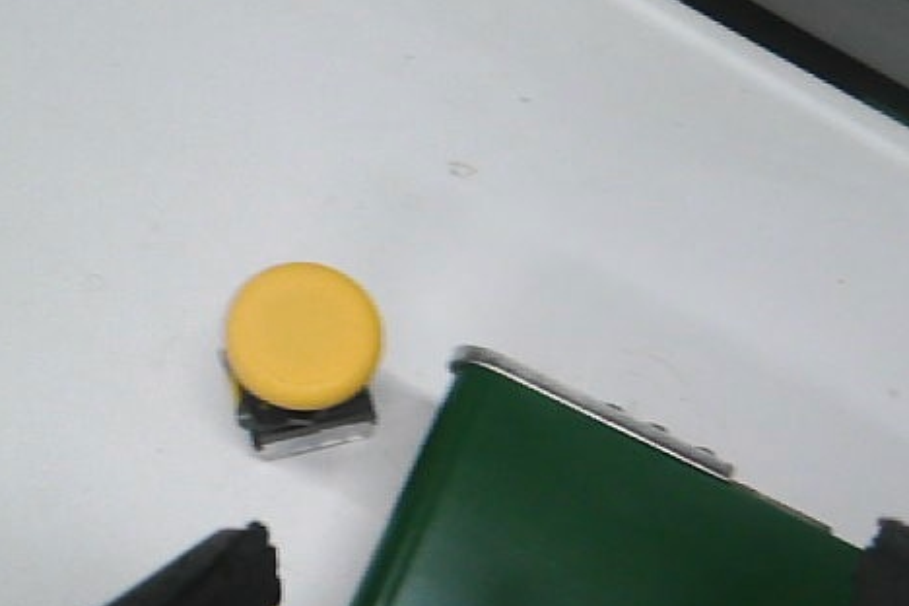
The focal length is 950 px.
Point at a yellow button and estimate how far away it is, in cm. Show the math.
Location: (302, 325)
Edge pixels: (226, 336), (381, 336)
Apparent size = 381 - 226 = 155 px
Physical size ~ 3.7 cm
Depth = focal length * physical size / apparent size = 950 * 3.7 / 155 = 22.7 cm
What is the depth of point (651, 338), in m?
0.344
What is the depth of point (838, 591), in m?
0.260
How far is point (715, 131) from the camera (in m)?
0.378
